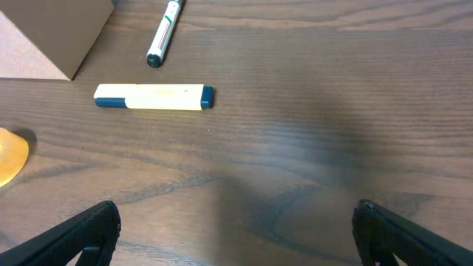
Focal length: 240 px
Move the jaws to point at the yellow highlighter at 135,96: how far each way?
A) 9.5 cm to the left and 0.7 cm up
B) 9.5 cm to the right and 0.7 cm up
A
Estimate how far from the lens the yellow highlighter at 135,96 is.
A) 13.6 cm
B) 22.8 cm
B
